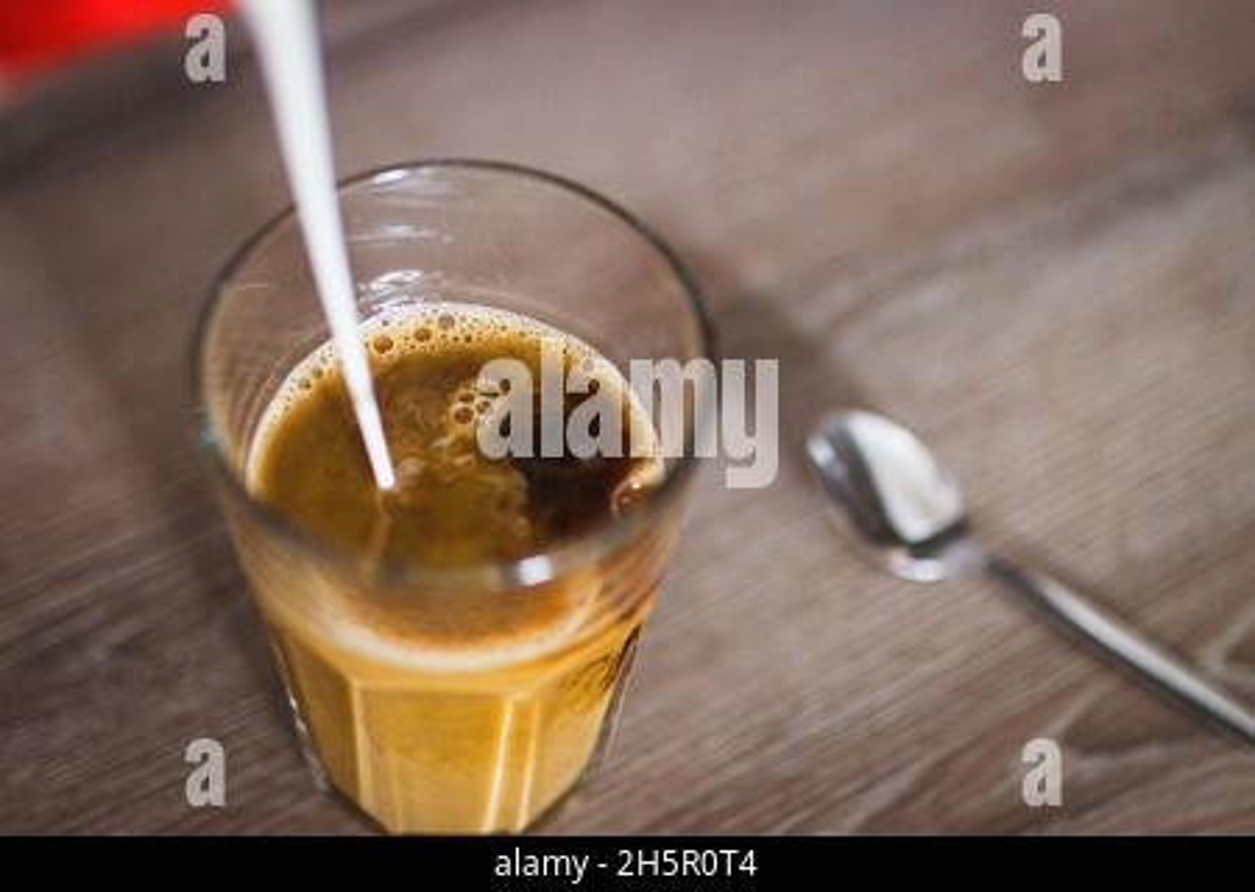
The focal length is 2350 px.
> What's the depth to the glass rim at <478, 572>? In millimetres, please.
356
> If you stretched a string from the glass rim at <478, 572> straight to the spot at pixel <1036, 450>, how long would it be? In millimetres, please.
169
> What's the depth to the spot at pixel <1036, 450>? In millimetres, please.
485
